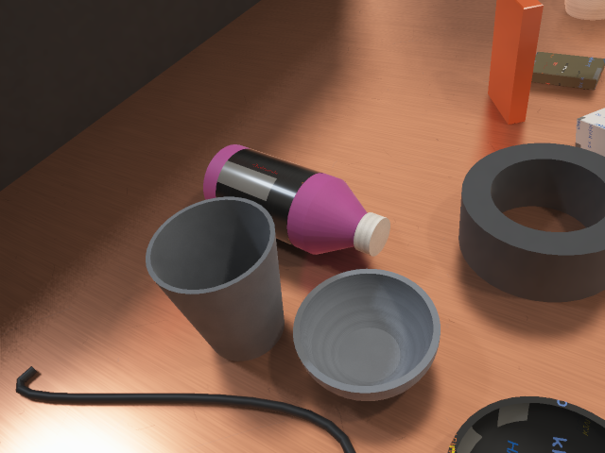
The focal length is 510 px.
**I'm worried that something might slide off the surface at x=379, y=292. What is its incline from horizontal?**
approximately 65°

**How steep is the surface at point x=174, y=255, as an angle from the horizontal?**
approximately 82°

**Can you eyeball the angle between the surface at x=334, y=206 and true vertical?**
approximately 56°

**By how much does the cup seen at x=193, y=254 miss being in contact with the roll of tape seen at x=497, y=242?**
approximately 135 millimetres

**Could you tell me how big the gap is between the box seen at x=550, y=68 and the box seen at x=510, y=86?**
approximately 29 millimetres

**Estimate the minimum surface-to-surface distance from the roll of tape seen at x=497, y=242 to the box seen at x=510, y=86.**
approximately 95 millimetres

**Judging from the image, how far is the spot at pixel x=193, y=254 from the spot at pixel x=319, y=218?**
approximately 93 millimetres

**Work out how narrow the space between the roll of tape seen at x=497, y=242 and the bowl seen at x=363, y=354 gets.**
approximately 58 millimetres

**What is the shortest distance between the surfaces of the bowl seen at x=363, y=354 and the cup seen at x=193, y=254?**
approximately 15 millimetres

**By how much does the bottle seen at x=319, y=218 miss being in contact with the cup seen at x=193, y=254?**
approximately 34 millimetres

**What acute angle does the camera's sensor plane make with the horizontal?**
approximately 46°

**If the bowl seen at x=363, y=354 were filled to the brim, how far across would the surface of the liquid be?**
approximately 82 millimetres

